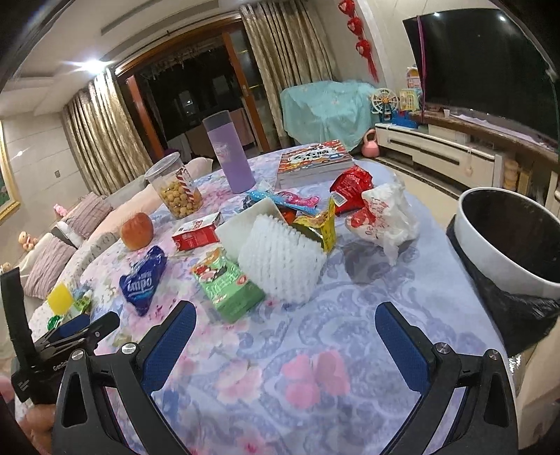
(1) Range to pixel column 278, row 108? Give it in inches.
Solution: Looks like 87.6 inches.
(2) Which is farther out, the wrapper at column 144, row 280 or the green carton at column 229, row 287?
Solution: Probably the wrapper.
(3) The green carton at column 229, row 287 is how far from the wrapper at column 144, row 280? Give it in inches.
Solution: 6.3 inches or so.
